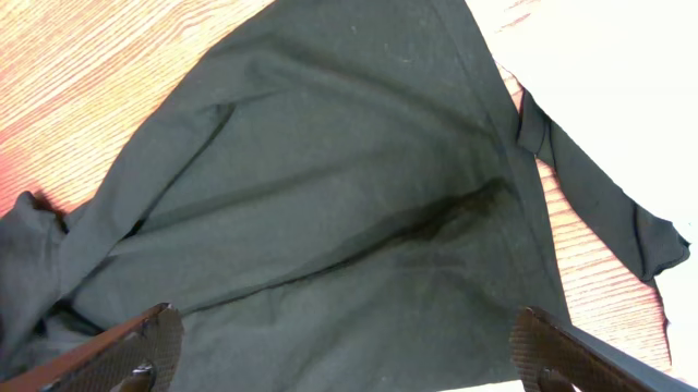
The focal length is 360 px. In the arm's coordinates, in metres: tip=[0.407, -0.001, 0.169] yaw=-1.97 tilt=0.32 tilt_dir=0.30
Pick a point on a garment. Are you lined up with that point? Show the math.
Garment: at (316, 207)
Going straight down, the gripper lands at: (395, 198)
Error right in the image ≈ -0.062 m
Error up in the image ≈ -0.011 m
Image right, in the arm's axes = (cos(yaw), sin(yaw)) = (cos(-1.97), sin(-1.97)) = (-0.389, -0.921)
Image up, in the arm's axes = (-sin(yaw), cos(yaw)) = (0.921, -0.389)
Move = error right × image right + error up × image up = -0.062 × (-0.389, -0.921) + (-0.011) × (0.921, -0.389) = (0.014, 0.061) m
Target = tip + move = (0.407, -0.001) + (0.014, 0.061) = (0.421, 0.060) m
Length of the move = √(0.014² + 0.061²) = 0.063 m
Lined up (within 0.02 m)? 0.063 ≥ 0.02, so no
